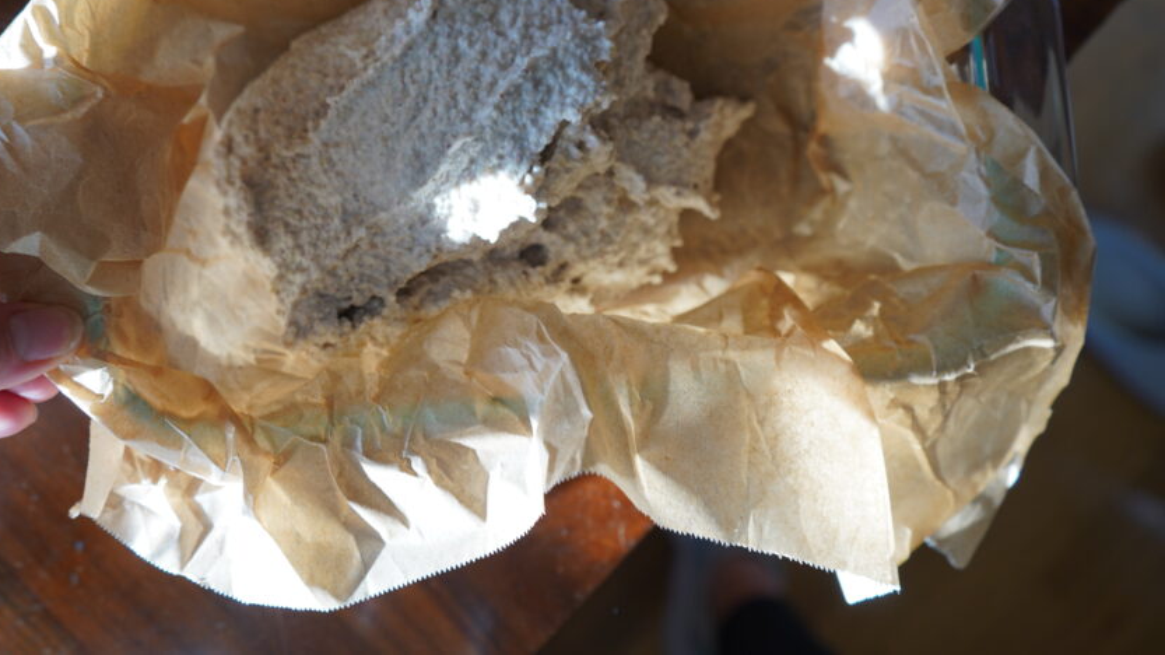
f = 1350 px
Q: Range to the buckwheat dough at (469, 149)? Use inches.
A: Around 13.1 in.
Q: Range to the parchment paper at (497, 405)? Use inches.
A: Around 12.0 in.
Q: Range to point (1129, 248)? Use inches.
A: Around 18.5 in.
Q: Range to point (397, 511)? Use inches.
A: Around 12.0 in.
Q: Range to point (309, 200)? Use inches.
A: Around 13.6 in.
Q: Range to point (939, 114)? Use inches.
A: Around 13.1 in.
